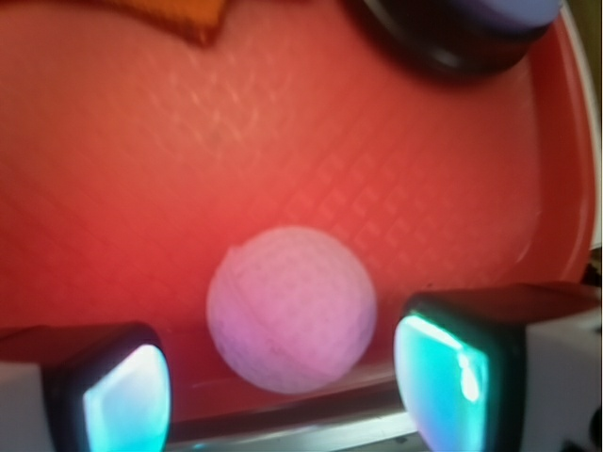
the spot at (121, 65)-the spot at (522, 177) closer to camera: The spot at (121, 65)
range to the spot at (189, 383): 8.6 cm
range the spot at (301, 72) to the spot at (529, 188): 10.0 cm
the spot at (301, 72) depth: 9.7 cm
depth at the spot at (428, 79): 10.5 cm
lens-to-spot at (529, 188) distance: 11.7 cm
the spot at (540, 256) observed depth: 11.3 cm
